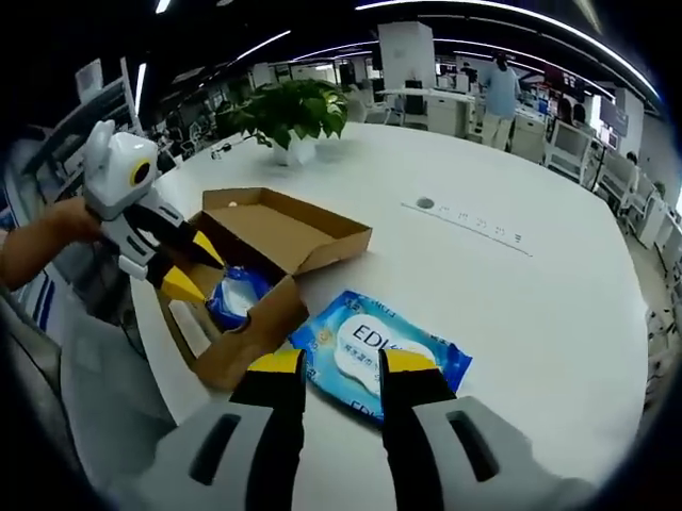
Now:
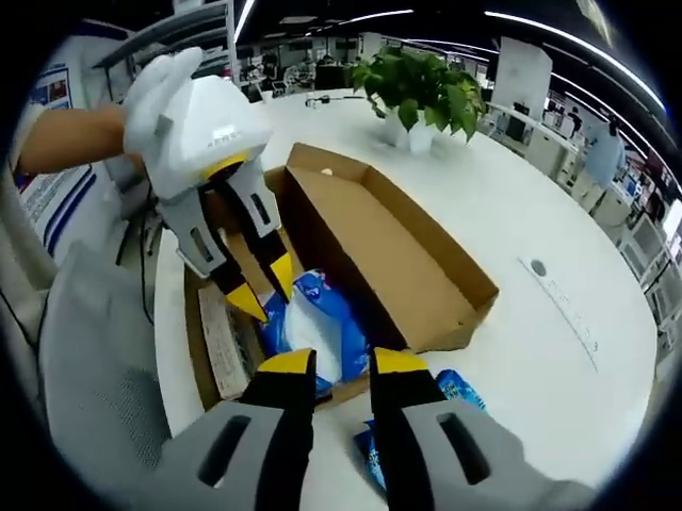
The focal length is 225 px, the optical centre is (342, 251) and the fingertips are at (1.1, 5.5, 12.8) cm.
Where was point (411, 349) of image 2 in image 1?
[290, 274]
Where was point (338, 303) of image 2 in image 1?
[252, 276]
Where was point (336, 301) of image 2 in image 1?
[251, 276]
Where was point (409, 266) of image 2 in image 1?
[297, 240]
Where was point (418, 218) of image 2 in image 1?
[304, 210]
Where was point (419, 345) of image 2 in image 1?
[295, 270]
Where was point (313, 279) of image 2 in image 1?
[236, 270]
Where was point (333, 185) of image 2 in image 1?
[239, 212]
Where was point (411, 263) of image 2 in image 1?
[300, 238]
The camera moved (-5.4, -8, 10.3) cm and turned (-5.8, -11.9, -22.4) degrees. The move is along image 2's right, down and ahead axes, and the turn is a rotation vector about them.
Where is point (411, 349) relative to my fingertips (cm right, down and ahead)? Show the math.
In image 1: (290, 274)
Lens distortion: too large to triangulate
Estimated depth: about 13.9 cm
Right of the camera: about 4.8 cm
Down from the camera: about 6.8 cm
Offset = (right, down, depth) - fingertips = (4.8, 6.8, 13.9) - (1.1, 5.5, 12.8) = (3.7, 1.3, 1.1) cm
Between the fingers? maybe
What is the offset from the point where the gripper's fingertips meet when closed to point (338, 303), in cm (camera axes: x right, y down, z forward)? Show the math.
In image 1: (252, 276)
Lens distortion: small
Without the rotation = (252, 276) rotated by (5.8, 11.9, 22.4) degrees = (303, 228)
Parallax in y = 228 - 303 = -75 px
Pixels from centre = 228 - 251 = -23 px
Depth = (focal length * move down - pixels from centre * move ahead) / parallax = (225 * (-8) - (-23) * 10.3) / (-75) = (-1800 - (-236.9)) / (-75) = -1563.1 / (-75) = 20.8 cm
Right of the camera = (x - centre x) * depth / focal length = (338 - 342) * 20.8 / 225 = -0.4 cm
Down from the camera = (y - centre y) * depth / focal length = (303 - 251) * 20.8 / 225 = 4.8 cm
Offset = (right, down, depth) - fingertips = (-0.4, 4.8, 20.8) - (1.1, 5.5, 12.8) = (-1.5, -0.7, 8.0) cm
Between the fingers? no
